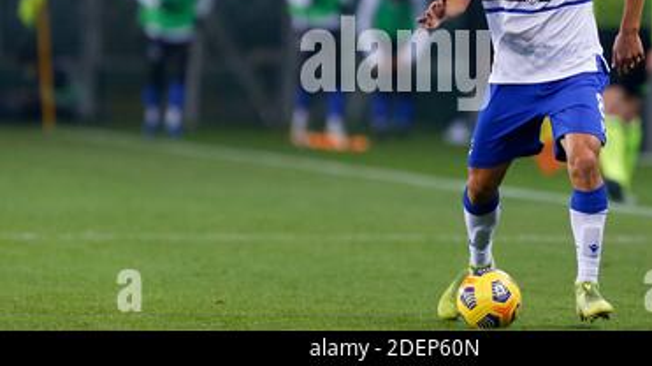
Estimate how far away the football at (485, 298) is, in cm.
914.1
